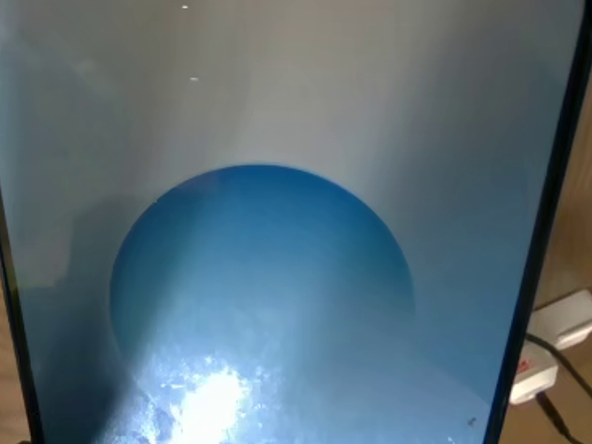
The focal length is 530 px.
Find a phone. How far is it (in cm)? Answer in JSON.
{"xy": [272, 159], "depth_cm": 6.8}
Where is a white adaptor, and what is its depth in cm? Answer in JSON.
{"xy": [563, 321], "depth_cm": 43.6}
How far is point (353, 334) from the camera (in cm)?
7.6
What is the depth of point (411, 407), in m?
0.080
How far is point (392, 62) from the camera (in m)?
0.063
